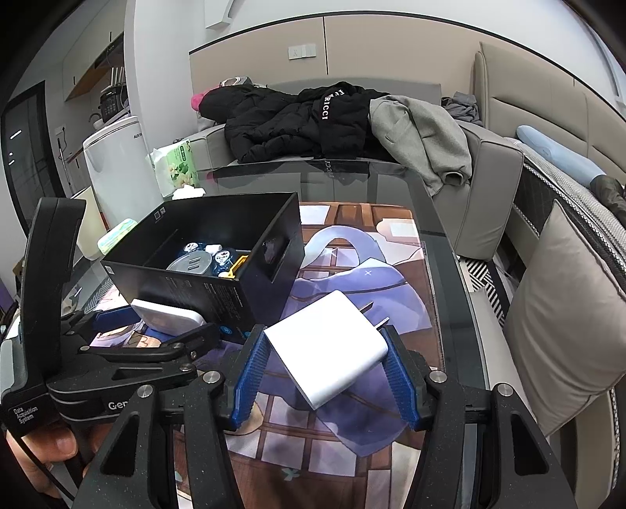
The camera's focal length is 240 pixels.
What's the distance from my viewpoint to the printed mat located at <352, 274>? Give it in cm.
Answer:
23.2
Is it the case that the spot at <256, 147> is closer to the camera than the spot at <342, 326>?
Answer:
no
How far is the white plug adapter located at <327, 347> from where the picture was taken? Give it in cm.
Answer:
9.8
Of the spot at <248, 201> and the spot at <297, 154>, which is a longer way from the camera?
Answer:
spot at <297, 154>
